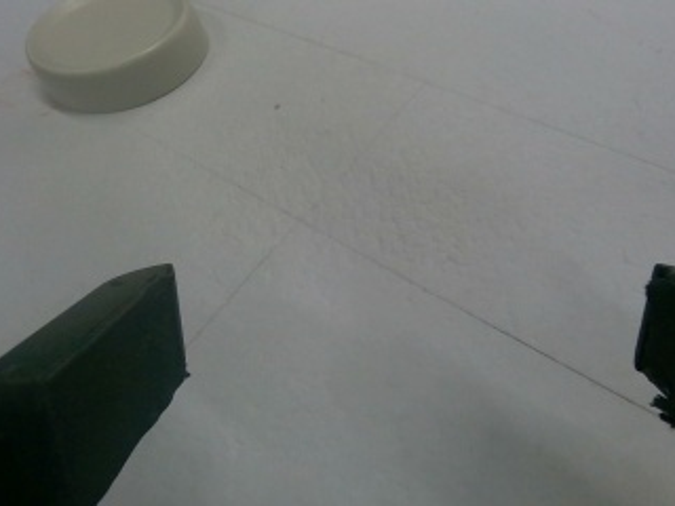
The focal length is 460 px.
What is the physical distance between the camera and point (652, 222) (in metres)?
0.157

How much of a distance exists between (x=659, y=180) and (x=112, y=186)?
220 millimetres

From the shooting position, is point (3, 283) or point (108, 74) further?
point (108, 74)

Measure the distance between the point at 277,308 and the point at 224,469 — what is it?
0.168 ft

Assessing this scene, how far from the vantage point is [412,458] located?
12.8cm

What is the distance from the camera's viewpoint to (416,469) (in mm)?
126

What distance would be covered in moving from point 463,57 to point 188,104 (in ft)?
0.436

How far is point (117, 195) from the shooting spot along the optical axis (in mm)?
197

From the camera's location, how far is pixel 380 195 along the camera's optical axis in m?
0.178

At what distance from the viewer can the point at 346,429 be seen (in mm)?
135

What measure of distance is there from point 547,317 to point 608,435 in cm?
3.8

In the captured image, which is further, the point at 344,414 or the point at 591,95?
the point at 591,95

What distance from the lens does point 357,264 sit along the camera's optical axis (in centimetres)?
16.3

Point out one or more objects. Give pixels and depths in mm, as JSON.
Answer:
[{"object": "lid", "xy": [117, 51], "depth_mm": 219}]

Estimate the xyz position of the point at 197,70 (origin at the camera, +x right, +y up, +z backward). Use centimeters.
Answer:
(-7.1, 9.3, -23.6)

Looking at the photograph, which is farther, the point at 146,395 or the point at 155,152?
the point at 155,152

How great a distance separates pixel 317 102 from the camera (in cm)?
21.2

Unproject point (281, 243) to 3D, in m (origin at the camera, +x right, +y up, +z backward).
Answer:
(-0.020, 0.004, -0.172)
